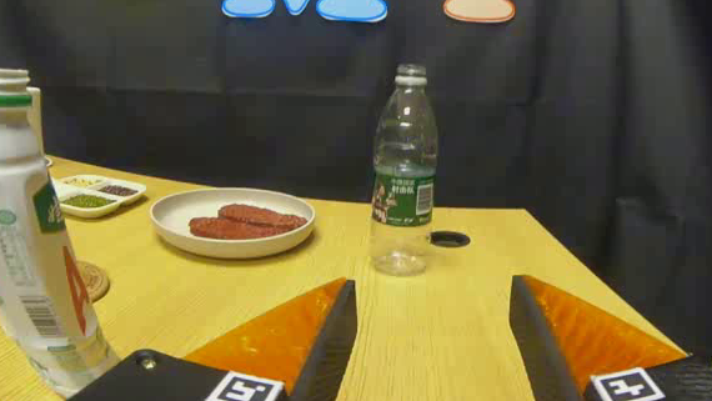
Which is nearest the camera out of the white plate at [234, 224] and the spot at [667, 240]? white plate at [234, 224]
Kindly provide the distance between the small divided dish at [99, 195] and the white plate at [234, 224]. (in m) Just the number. 0.297
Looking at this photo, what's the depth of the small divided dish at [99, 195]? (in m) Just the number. 0.584
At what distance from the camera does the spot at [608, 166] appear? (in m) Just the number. 0.800
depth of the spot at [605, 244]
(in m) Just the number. 0.839
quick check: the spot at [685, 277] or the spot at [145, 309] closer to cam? spot at [145, 309]
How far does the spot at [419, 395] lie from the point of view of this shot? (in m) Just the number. 0.237
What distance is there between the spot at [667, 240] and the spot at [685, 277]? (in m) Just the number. 0.103
